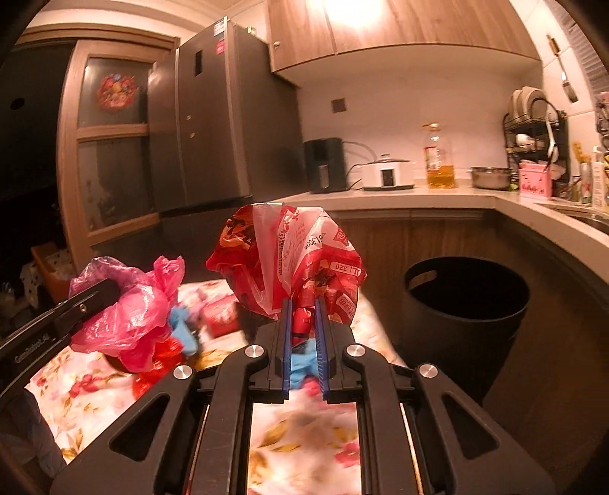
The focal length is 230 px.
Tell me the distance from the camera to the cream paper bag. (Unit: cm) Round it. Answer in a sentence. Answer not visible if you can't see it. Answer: not visible
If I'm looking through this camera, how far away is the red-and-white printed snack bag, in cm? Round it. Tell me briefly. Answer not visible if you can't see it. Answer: Depth: 13 centimetres.
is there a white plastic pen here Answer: No
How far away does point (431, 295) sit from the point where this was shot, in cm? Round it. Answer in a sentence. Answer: Its depth is about 41 centimetres.
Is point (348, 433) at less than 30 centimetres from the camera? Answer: Yes
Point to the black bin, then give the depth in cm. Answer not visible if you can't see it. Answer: (464, 305), 39 centimetres
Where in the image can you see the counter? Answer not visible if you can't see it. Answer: (419, 198)
